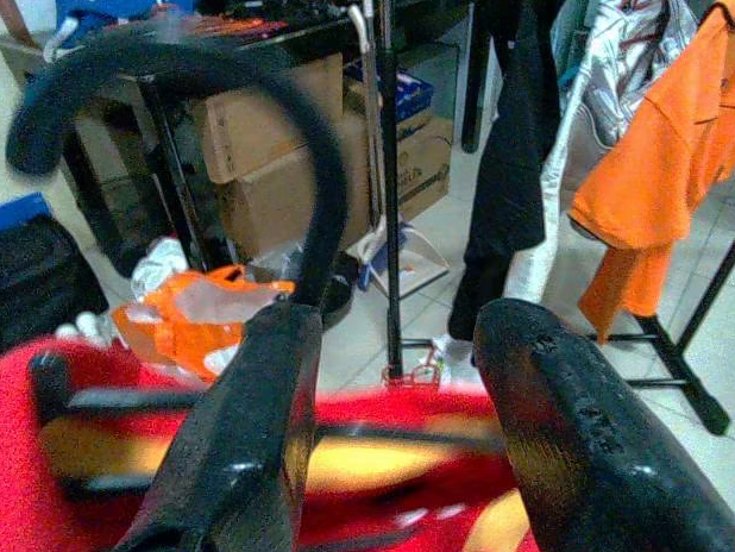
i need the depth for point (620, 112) 68.1 cm
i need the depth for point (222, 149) 108.4 cm
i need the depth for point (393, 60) 74.1 cm
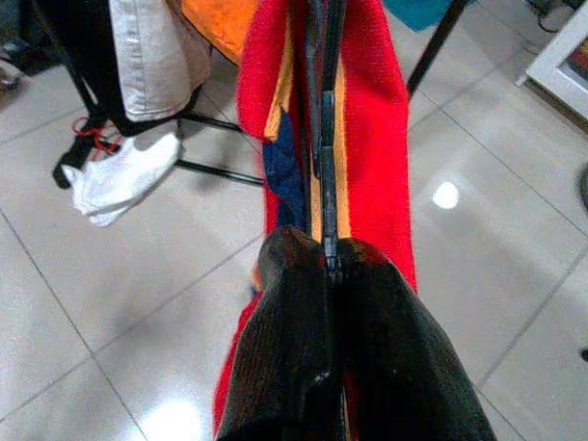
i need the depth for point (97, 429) 65.6 cm
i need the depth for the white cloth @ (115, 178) 81.7 cm
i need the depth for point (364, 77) 12.9 cm
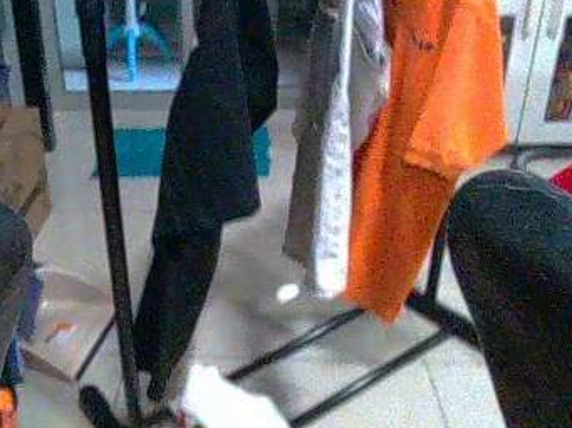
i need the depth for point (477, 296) 9.9 cm
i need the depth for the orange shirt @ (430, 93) 86.0 cm
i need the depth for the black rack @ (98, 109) 72.3 cm
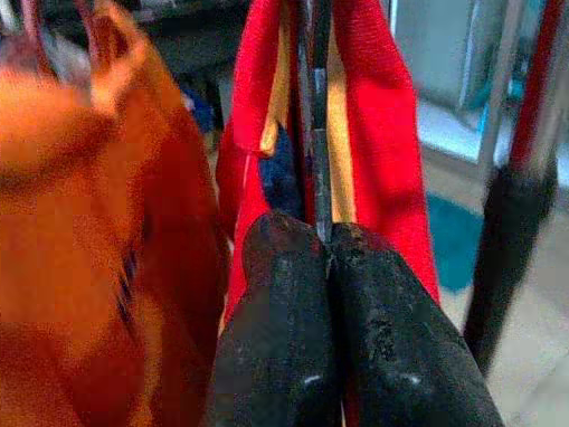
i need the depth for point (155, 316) 28.7 cm
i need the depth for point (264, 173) 13.4 cm
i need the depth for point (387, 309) 6.5 cm
